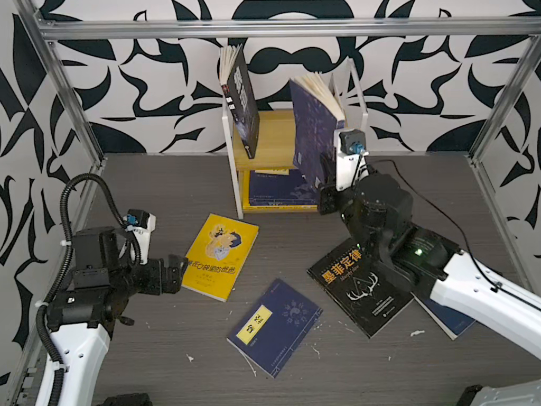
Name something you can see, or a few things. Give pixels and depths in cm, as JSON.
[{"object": "aluminium frame", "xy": [54, 30], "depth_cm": 95.1}]
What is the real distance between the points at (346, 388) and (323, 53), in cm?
79.4
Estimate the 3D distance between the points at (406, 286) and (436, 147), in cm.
86.9
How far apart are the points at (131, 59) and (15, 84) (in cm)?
27.2
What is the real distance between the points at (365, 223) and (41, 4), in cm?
90.4
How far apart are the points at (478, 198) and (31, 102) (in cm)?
122.0
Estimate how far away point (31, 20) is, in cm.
92.5
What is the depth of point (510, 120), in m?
1.137
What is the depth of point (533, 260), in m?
1.031
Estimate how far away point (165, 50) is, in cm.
102.3
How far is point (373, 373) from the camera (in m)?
0.839
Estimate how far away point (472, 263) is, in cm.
50.6
